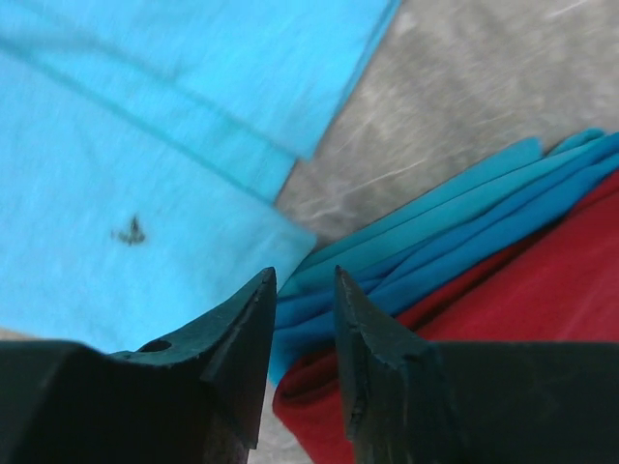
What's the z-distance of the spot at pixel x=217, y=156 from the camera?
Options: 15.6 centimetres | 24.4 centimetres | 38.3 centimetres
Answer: 15.6 centimetres
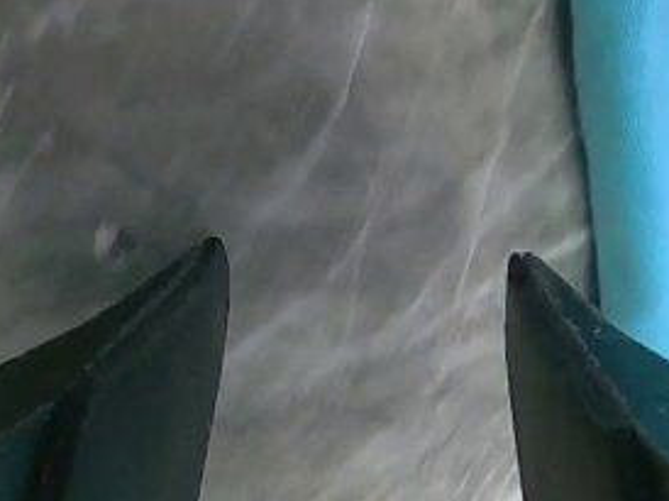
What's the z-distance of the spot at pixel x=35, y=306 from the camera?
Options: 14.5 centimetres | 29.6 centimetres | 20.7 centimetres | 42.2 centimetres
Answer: 14.5 centimetres
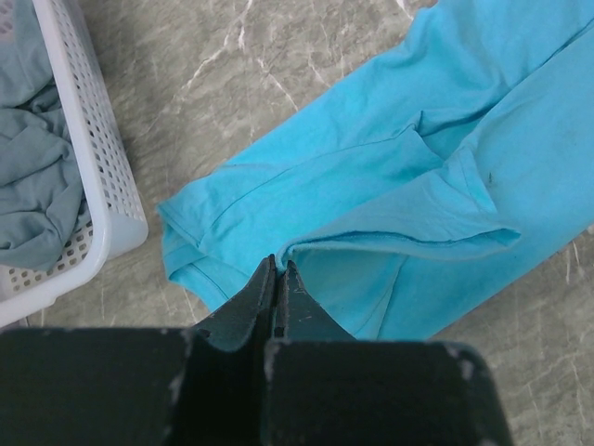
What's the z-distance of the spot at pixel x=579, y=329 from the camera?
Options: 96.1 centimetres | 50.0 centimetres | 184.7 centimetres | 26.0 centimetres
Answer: 26.0 centimetres
